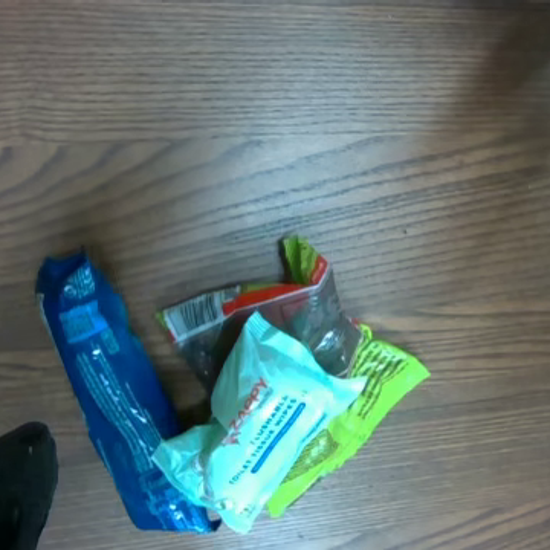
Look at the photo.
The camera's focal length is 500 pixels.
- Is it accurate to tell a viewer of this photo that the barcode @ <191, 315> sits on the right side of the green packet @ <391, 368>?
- no
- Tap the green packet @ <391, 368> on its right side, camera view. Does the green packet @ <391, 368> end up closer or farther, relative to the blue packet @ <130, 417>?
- closer
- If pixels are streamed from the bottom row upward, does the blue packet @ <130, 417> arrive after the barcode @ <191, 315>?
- no
